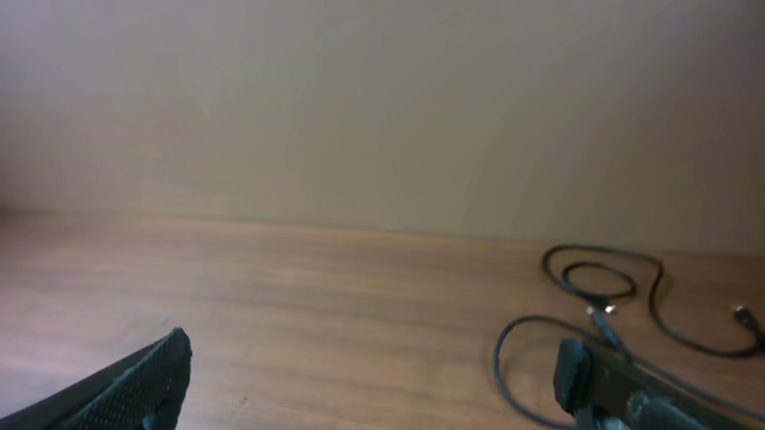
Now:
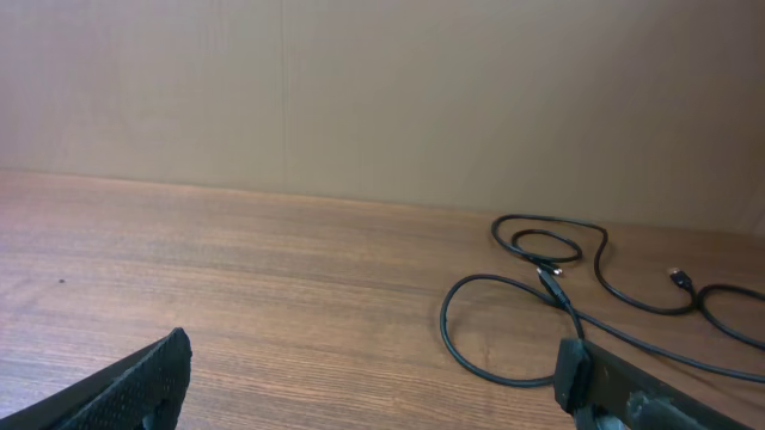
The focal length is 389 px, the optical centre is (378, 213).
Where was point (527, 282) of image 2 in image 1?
[579, 323]
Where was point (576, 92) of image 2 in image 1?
[624, 125]
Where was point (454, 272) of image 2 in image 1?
[506, 311]
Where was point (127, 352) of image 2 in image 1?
[219, 389]
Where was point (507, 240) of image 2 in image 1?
[558, 274]
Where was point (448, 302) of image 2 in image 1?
[501, 344]
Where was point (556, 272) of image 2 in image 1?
[608, 310]
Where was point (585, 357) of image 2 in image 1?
on the gripper
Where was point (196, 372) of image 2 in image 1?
[276, 409]
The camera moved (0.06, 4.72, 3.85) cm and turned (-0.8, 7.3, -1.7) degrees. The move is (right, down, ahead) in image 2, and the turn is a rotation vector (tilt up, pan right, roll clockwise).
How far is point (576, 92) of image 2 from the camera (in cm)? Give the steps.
Match in image 1: (624, 125)
Lens distortion: small
With the camera's turn undone = (624, 125) rotated by (0.8, -7.3, 1.7) degrees = (562, 132)
Disparity in y = 132 - 92 = 40 px
Pixels from centre = 132 - 213 = -81 px
Depth = (focal length * move down - pixels from centre * move ahead) / disparity = (389 * 4.72 - (-81) * 3.85) / 40 = (1836.08 - (-311.85)) / 40 = 2147.93 / 40 = 53.7 cm
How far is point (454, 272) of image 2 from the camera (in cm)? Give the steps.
Match in image 1: (506, 311)
Lens distortion: small
With the camera's turn undone = (506, 311) rotated by (0.8, -7.3, 1.7) degrees = (450, 305)
Disparity in y = 305 - 272 = 33 px
Pixels from centre = 305 - 213 = 92 px
Depth = (focal length * move down - pixels from centre * move ahead) / disparity = (389 * 4.72 - 92 * 3.85) / 33 = (1836.08 - 354.2) / 33 = 1481.88 / 33 = 44.9 cm
